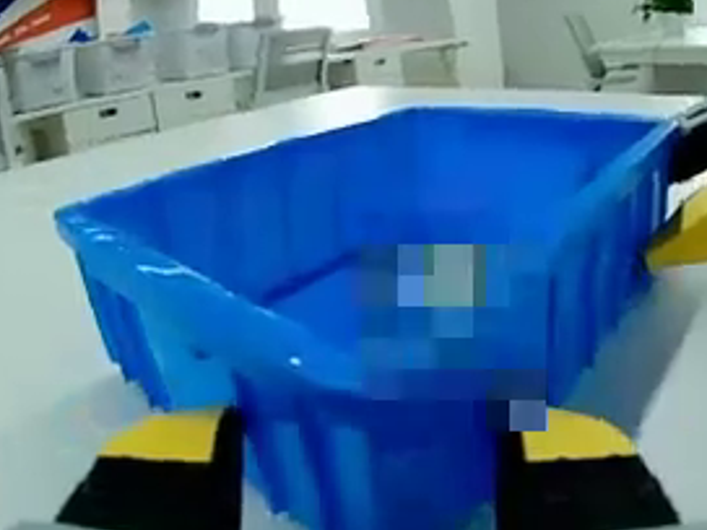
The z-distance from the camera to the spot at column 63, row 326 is 10 inches.
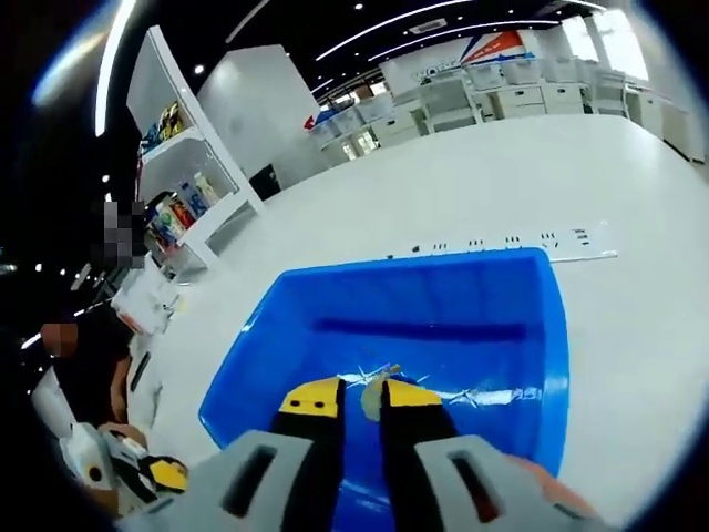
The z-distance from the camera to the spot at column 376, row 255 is 12 inches.
